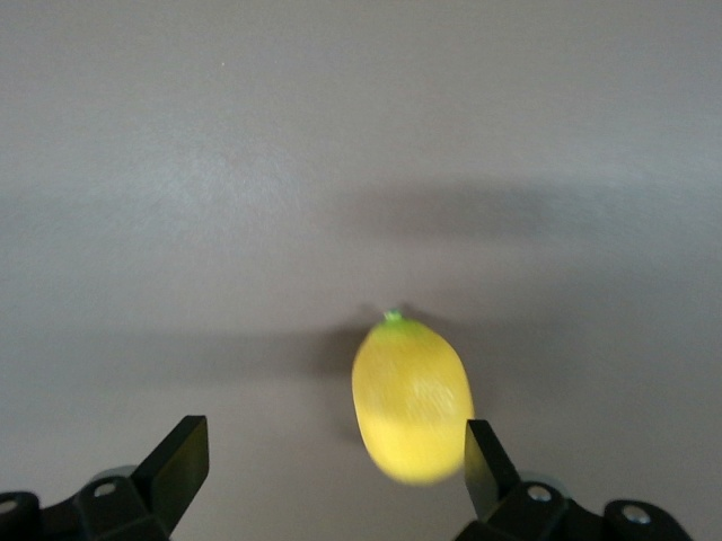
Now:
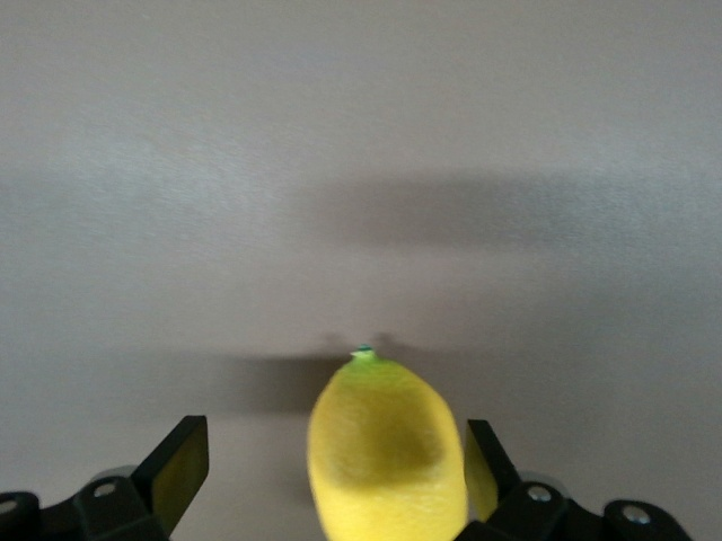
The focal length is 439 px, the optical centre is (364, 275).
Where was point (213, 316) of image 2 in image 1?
[270, 289]
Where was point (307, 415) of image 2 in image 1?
[343, 372]
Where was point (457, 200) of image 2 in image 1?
[469, 197]
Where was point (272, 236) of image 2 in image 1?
[319, 225]
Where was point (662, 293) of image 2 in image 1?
[638, 276]
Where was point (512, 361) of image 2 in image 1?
[513, 331]
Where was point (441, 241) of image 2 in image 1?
[455, 231]
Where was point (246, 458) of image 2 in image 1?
[292, 407]
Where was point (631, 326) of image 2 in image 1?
[612, 303]
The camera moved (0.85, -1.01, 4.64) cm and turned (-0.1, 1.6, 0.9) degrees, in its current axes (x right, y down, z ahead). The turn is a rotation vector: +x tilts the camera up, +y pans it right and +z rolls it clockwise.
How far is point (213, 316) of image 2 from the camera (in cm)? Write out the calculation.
In image 1: (270, 289)
Lens distortion: small
With the camera's turn undone = (270, 289) rotated by (0.1, -1.6, -0.9) degrees = (257, 290)
Parallax in x = 257 − 213 = 44 px
Pixels from centre = 257 − 364 = -107 px
Depth = (focal length × move right − pixels from centre × move ahead) / parallax = (439 × 0.85 − (-107) × 4.64) / 44 = (373.15 − (-496.48)) / 44 = 869.63 / 44 = 19.8 cm
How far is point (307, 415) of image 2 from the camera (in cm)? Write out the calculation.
In image 1: (343, 372)
Lens distortion: small
With the camera's turn undone = (343, 372) rotated by (0.1, -1.6, -0.9) degrees = (332, 372)
Parallax in y = 372 − 415 = -43 px
Pixels from centre = 372 − 275 = 97 px
Depth = (focal length × move down − pixels from centre × move ahead) / parallax = (439 × (-1.01) − 97 × 4.64) / (-43) = (-443.39 − 450.08) / (-43) = -893.47 / (-43) = 20.8 cm
